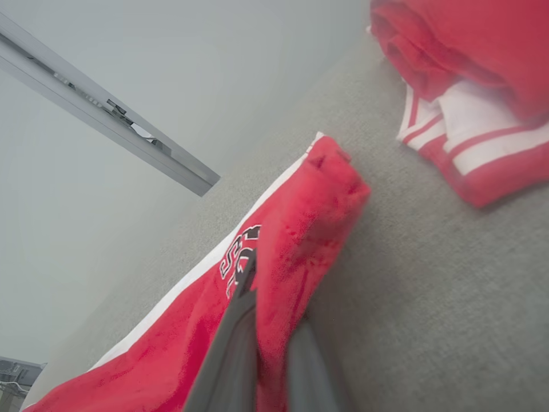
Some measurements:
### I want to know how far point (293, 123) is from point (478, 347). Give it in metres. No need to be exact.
approx 0.21 m

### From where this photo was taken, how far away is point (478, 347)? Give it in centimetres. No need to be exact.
About 9 cm.

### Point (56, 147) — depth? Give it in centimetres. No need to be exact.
Around 52 cm.

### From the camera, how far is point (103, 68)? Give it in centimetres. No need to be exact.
Its depth is about 46 cm.

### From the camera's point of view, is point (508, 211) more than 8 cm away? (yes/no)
Yes.

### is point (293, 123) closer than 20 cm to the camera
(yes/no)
No.

